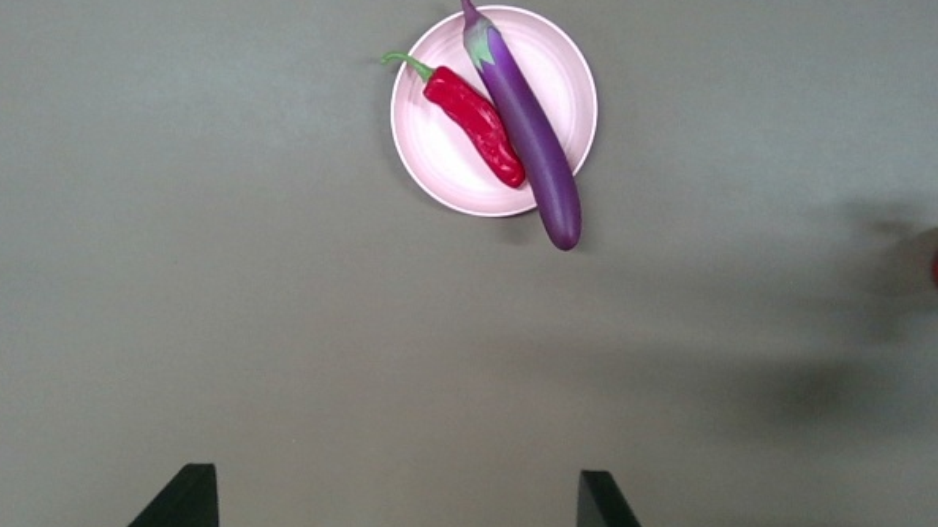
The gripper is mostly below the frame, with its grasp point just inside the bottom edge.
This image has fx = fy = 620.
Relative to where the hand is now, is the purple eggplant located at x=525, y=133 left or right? Right for the purple eggplant located at x=525, y=133.
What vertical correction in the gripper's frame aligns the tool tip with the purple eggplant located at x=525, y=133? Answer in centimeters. Move 15.5 centimeters up.
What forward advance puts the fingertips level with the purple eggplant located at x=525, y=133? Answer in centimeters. Approximately 40.8 centimeters.
